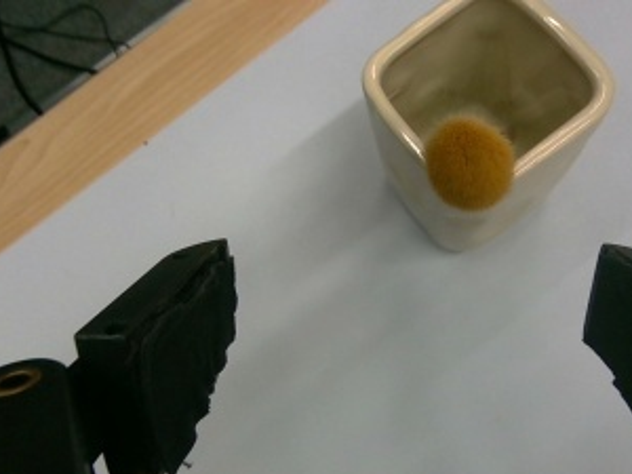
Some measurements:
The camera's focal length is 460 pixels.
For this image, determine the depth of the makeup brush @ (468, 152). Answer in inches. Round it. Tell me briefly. About 5 inches.
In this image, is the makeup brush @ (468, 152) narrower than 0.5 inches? No.
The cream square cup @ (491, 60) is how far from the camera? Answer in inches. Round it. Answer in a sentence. It's roughly 9 inches from the lens.
